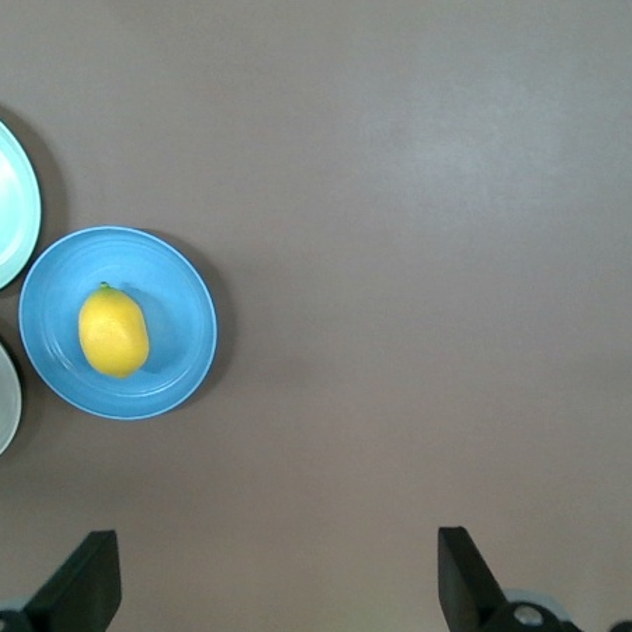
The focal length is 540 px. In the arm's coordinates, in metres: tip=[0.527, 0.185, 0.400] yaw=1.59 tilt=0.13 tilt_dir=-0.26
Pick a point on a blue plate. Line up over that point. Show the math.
Blue plate: at (126, 258)
Spot straight below the gripper: (315, 302)
Offset right in the picture ≈ -0.185 m
Offset up in the picture ≈ 0.049 m
Picture right, in the arm's axes = (cos(yaw), sin(yaw)) = (cos(1.59), sin(1.59)) = (-0.019, 1.000)
Picture up, in the arm's axes = (-sin(yaw), cos(yaw)) = (-1.000, -0.019)
Move = offset right * picture right + offset up * picture up = -0.185 * (-0.019, 1.000) + 0.049 * (-1.000, -0.019) = (-0.045, -0.186) m
Goal = tip + move = (0.527, 0.185) + (-0.045, -0.186) = (0.482, -0.001) m
Distance to move = sqrt((-0.045)^2 + (-0.186)^2) = 0.191 m
Lined up to begin with (within 0.02 m)? 0.191 >= 0.02, so no
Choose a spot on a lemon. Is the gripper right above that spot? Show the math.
Lemon: at (114, 342)
Spot straight below the gripper: (315, 302)
Offset right in the picture ≈ -0.186 m
Offset up in the picture ≈ -0.024 m
Picture right, in the arm's axes = (cos(yaw), sin(yaw)) = (cos(1.59), sin(1.59)) = (-0.019, 1.000)
Picture up, in the arm's axes = (-sin(yaw), cos(yaw)) = (-1.000, -0.019)
Move = offset right * picture right + offset up * picture up = -0.186 * (-0.019, 1.000) + (-0.024) * (-1.000, -0.019) = (0.028, -0.186) m
Goal = tip + move = (0.527, 0.185) + (0.028, -0.186) = (0.555, -0.001) m
Distance to move = sqrt(0.028^2 + (-0.186)^2) = 0.188 m
Lined up (within 0.02 m)? 0.188 >= 0.02, so no
